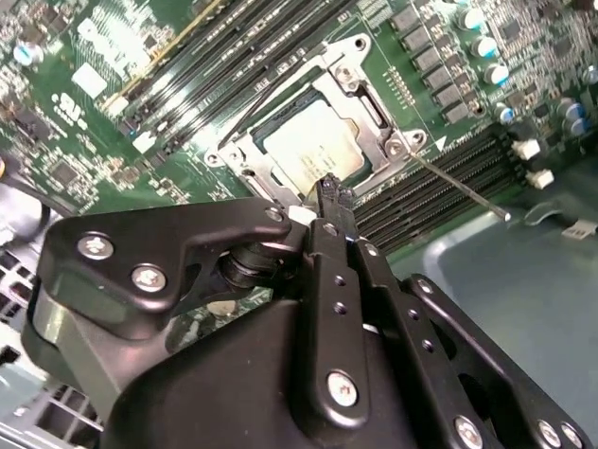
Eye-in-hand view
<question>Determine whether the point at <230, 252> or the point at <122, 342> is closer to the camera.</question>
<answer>the point at <122, 342></answer>
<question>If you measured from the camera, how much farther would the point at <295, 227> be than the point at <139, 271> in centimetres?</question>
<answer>5.3 centimeters</answer>
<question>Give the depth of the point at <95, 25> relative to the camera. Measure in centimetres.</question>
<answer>17.1 centimeters</answer>
